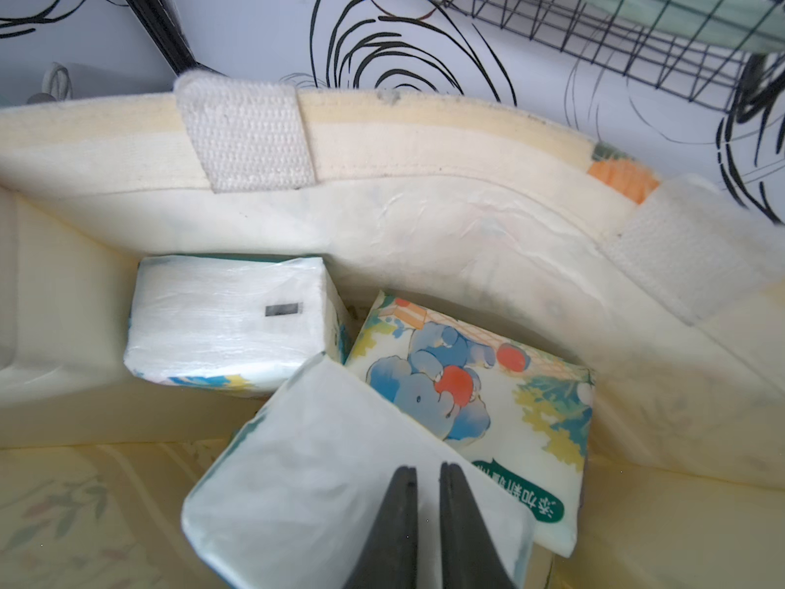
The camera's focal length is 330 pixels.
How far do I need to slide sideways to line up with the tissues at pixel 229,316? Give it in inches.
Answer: Left: 3.6in.
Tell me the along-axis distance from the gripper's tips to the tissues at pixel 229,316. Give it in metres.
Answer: Approx. 0.070m.
